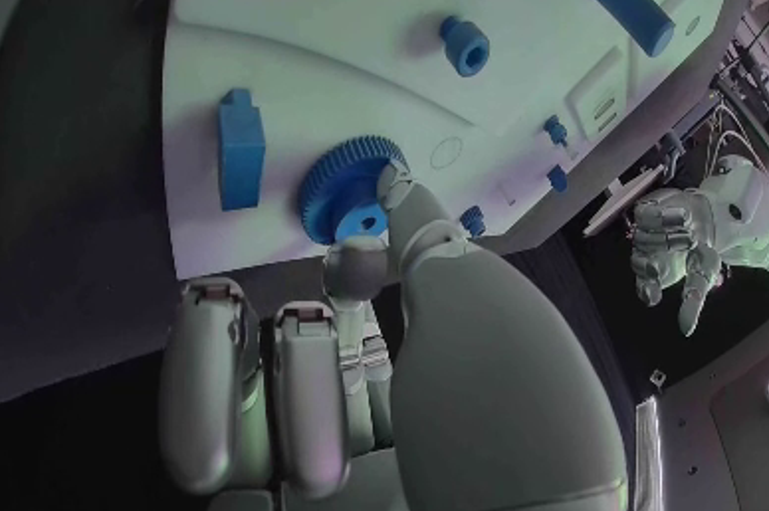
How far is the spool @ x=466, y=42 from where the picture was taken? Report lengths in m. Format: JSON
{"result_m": 0.067}
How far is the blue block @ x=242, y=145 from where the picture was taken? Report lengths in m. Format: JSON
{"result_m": 0.058}
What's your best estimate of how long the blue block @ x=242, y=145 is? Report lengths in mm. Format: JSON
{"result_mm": 31}
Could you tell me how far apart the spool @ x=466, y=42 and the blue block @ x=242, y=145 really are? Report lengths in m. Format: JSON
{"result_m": 0.068}
